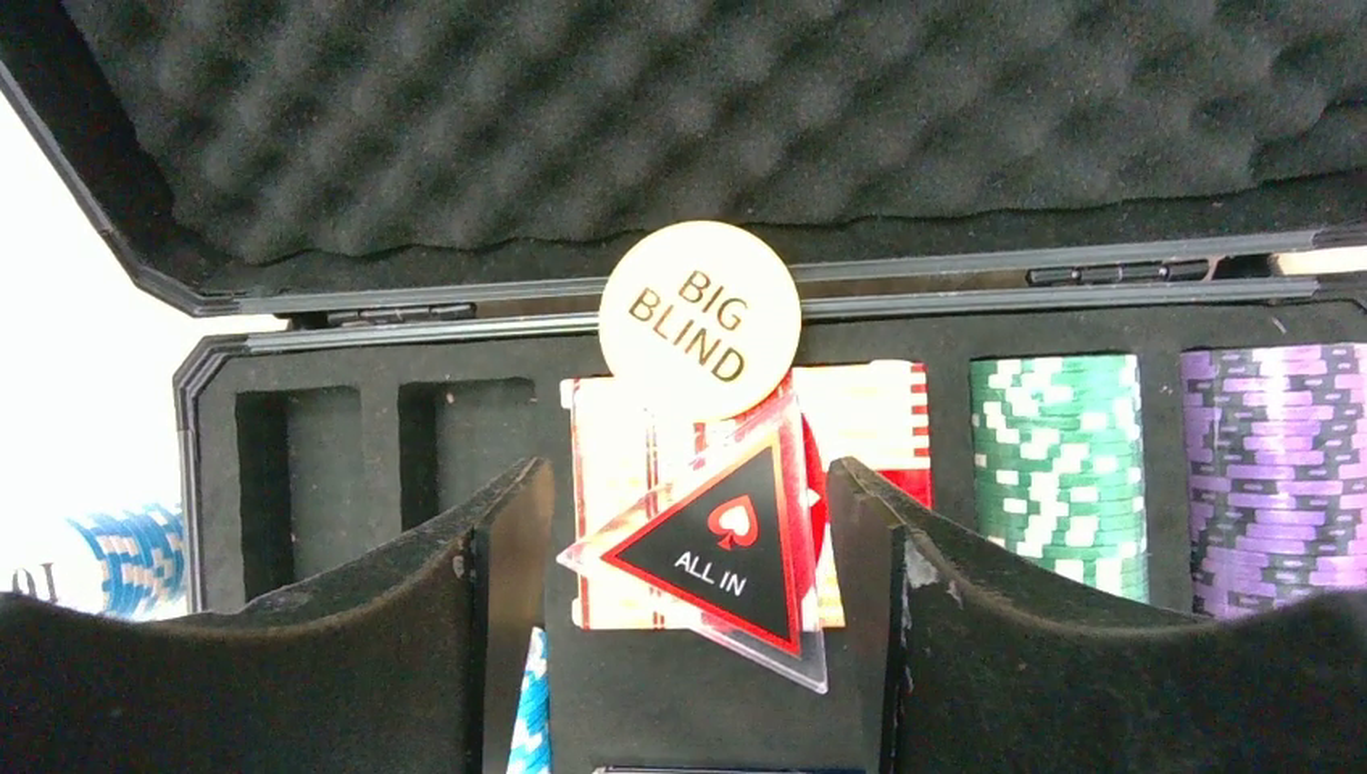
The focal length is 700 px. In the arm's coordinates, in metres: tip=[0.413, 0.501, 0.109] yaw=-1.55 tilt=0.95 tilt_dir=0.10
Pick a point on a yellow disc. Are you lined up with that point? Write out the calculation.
Yellow disc: at (700, 310)
Spot straight below the gripper: (700, 464)
Gap right in the picture ≈ 0.000 m
Gap up in the picture ≈ 0.038 m
Picture right, in the arm's axes = (cos(yaw), sin(yaw)) = (cos(-1.55), sin(-1.55)) = (0.021, -1.000)
Picture up, in the arm's axes = (-sin(yaw), cos(yaw)) = (1.000, 0.021)
Move = gap right * picture right + gap up * picture up = 0.000 * (0.021, -1.000) + 0.038 * (1.000, 0.021) = (0.038, 0.001) m
Goal = tip + move = (0.413, 0.501) + (0.038, 0.001) = (0.451, 0.502) m
Length of the move = sqrt(0.038^2 + 0.001^2) = 0.038 m
Lined up (within 0.02 m)? 0.038 >= 0.02, so no
